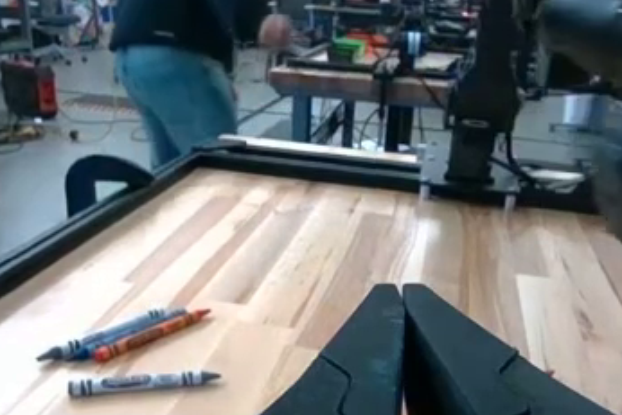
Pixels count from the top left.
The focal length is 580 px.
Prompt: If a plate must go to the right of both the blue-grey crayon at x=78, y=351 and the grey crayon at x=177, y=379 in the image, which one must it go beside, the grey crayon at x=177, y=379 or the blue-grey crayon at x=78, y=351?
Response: the grey crayon

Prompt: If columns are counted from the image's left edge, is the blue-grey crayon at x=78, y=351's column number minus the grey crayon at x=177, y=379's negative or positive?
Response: negative

